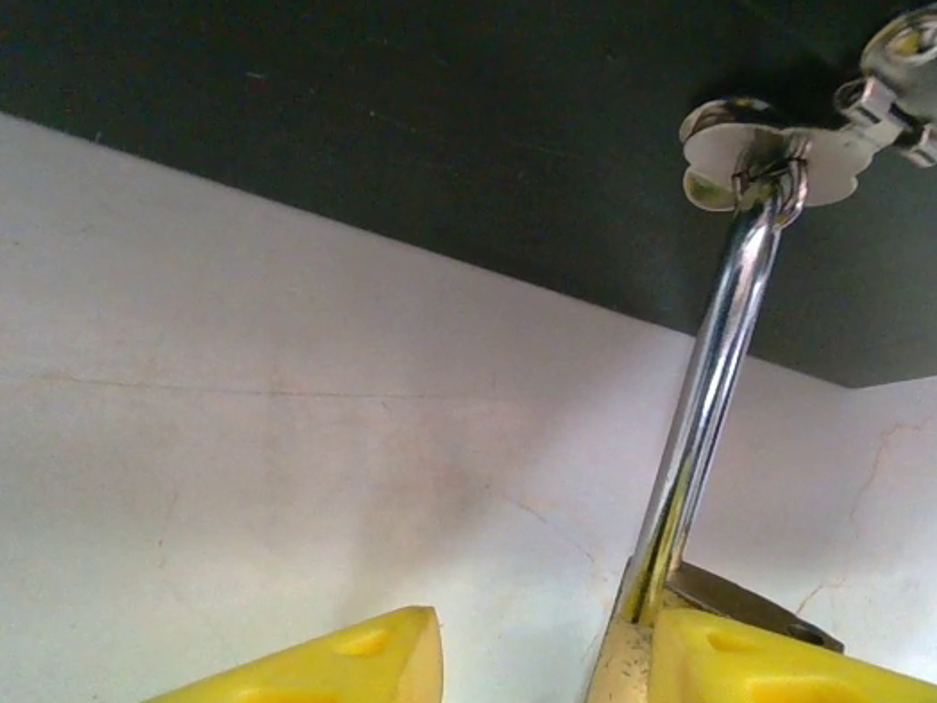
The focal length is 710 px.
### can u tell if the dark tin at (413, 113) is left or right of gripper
left

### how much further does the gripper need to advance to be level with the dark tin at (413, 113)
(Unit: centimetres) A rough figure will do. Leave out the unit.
2

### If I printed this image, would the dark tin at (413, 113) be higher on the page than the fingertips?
yes

